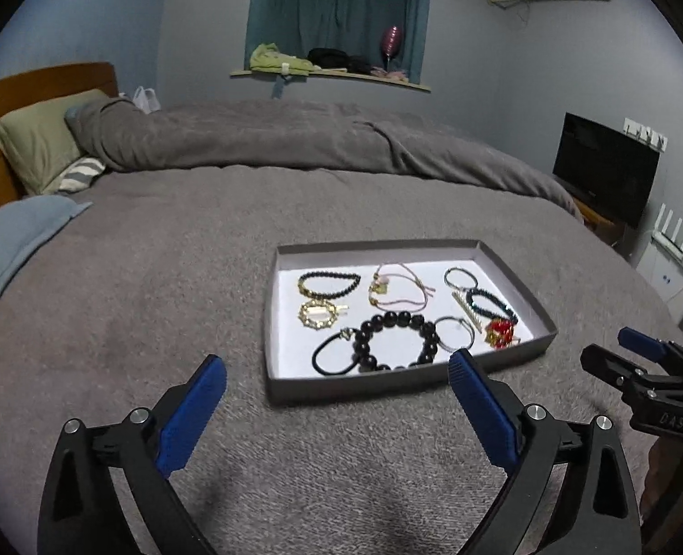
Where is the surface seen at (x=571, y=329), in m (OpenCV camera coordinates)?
(0.307, 0.069, 0.276)

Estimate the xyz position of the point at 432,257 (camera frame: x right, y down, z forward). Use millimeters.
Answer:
(127, -29, 377)

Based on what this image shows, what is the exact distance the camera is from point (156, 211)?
1.506 ft

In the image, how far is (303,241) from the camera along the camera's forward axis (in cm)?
40.5

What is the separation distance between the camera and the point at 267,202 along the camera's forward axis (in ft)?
1.675

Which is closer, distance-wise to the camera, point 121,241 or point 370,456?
point 370,456

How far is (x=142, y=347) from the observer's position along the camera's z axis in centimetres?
22.3

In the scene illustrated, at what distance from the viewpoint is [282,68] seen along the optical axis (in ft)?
5.351

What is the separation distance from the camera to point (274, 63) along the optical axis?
1.610m

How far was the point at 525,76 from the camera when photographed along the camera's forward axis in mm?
1487

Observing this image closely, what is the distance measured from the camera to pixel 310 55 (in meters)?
1.791

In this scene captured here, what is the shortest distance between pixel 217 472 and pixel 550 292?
1.542 ft

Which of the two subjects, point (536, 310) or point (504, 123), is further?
point (504, 123)

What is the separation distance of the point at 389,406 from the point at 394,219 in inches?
14.15

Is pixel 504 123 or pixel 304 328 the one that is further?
pixel 504 123

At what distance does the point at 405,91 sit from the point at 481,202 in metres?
1.870

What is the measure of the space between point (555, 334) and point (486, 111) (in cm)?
264.6

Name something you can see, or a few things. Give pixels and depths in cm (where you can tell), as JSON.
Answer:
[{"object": "large black bead bracelet", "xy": [398, 341]}, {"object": "grey bed blanket", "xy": [157, 295], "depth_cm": 28.5}]
